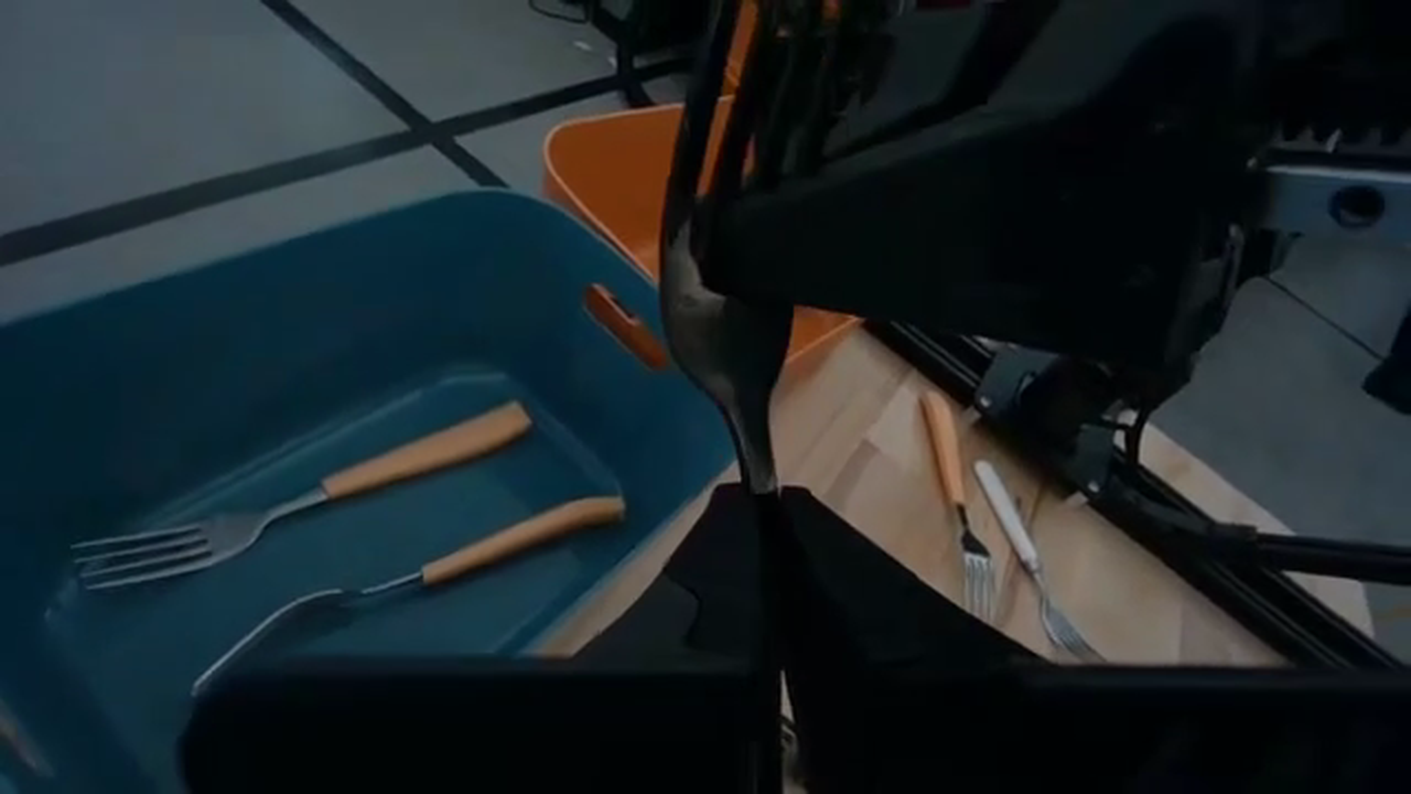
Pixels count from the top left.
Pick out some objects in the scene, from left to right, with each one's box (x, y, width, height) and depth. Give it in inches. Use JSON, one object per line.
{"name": "blue plastic bin", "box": [0, 192, 730, 602], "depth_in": 12.1}
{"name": "fork with wooden handle", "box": [192, 496, 434, 201], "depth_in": 14.4}
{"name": "orange plastic bin", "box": [545, 97, 310, 280], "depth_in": 18.4}
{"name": "fork with wooden handle", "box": [922, 390, 72, 232], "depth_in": 22.0}
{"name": "fork with white handle", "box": [974, 461, 128, 201], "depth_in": 19.0}

